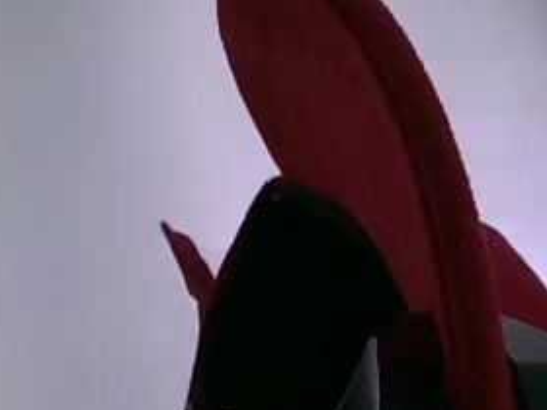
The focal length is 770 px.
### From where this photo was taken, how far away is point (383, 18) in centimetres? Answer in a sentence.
From the viewpoint of this photo, point (383, 18) is 8.2 cm away.

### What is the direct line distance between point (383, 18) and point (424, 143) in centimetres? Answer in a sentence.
A string stretched from point (383, 18) to point (424, 143) would measure 1.6 cm.

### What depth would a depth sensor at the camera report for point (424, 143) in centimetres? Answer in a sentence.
The camera depth at point (424, 143) is 7.3 cm.

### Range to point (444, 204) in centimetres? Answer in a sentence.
The estimated depth of point (444, 204) from the camera is 7.1 cm.

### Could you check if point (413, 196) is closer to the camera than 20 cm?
Yes

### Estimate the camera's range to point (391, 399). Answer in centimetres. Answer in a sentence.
The distance between the camera and point (391, 399) comes out to 6.9 cm.

